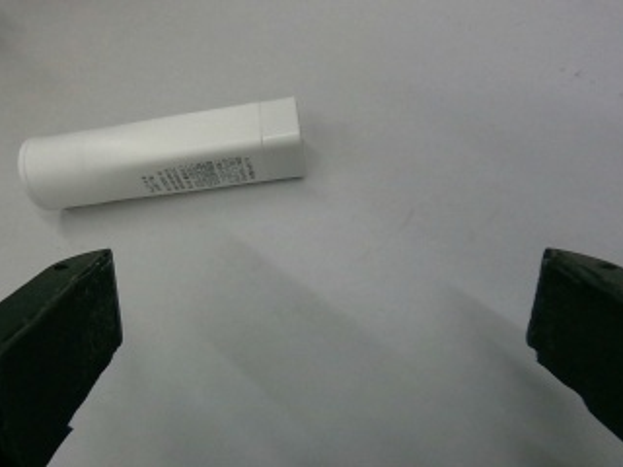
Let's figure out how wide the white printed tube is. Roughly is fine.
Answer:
0.02 m
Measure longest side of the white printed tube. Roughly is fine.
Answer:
0.09 m
